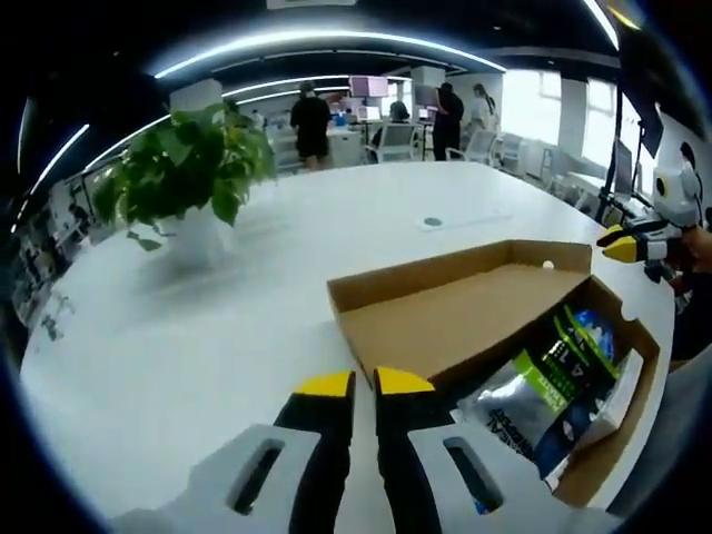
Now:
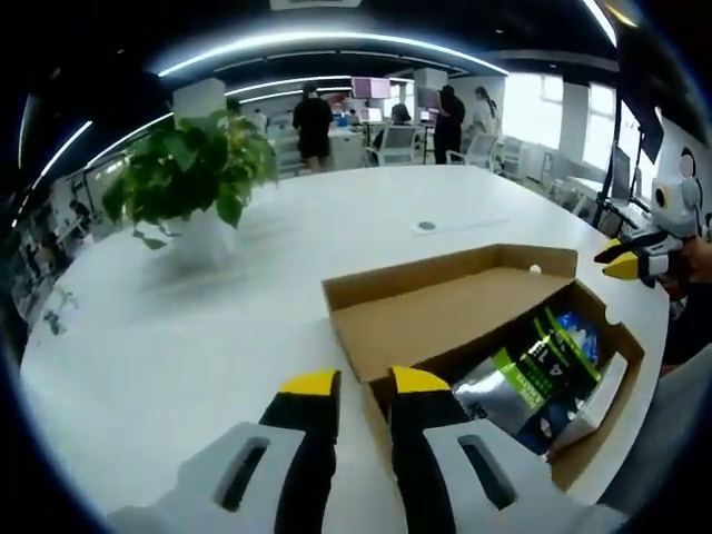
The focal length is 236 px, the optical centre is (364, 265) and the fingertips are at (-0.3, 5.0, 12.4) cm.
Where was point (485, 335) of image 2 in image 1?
[509, 337]
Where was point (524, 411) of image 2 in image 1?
[547, 415]
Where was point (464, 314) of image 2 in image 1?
[482, 314]
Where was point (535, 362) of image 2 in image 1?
[556, 362]
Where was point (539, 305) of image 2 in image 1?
[558, 303]
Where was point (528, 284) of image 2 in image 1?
[542, 280]
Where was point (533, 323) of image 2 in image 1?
[553, 322]
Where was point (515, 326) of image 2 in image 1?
[536, 326]
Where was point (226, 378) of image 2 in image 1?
[226, 383]
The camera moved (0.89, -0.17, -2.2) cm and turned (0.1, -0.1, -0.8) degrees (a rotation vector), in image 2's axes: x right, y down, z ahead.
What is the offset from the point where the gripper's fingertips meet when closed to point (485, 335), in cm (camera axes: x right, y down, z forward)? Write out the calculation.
Same point in image 1: (509, 337)
Lens distortion: too large to triangulate
Estimated depth ≈ 16.9 cm
Right of the camera ≈ 9.9 cm
Down from the camera ≈ 5.8 cm
Offset = (right, down, depth) − fingertips = (9.9, 5.8, 16.9) − (-0.3, 5.0, 12.4) = (10.2, 0.8, 4.5) cm
Is that point where the fingertips would close? no
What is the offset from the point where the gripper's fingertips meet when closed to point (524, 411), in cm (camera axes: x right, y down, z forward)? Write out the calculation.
Same point in image 1: (547, 415)
Lens distortion: too large to triangulate
Estimated depth ≈ 14.1 cm
Right of the camera ≈ 14.1 cm
Down from the camera ≈ 12.9 cm
Offset = (right, down, depth) − fingertips = (14.1, 12.9, 14.1) − (-0.3, 5.0, 12.4) = (14.4, 7.9, 1.7) cm
Is that point where the fingertips would close? no
